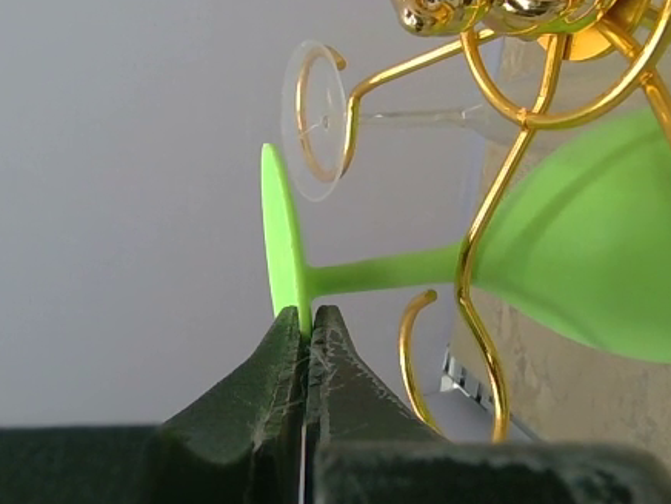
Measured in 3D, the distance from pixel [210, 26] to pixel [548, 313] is 38.7 centimeters.
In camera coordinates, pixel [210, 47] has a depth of 46.0 centimeters.
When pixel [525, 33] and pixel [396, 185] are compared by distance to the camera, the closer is pixel [525, 33].
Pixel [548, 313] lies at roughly 15.1 centimeters from the camera.
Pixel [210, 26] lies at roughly 45.4 centimeters from the camera.
